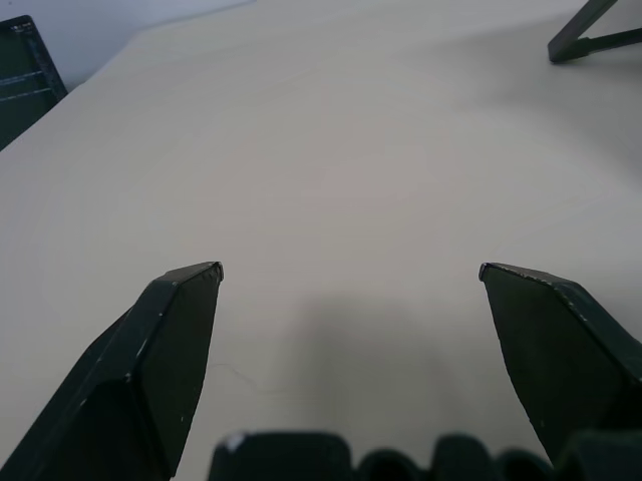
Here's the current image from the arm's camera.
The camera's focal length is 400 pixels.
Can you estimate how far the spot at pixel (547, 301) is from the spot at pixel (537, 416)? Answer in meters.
0.023 m.

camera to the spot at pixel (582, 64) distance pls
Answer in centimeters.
23.9 cm.

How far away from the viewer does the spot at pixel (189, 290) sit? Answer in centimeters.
7.9 cm.

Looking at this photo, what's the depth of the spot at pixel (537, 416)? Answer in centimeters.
7.8 cm.

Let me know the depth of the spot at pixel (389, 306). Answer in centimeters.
13.5 cm.

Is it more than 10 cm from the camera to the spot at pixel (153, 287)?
No.

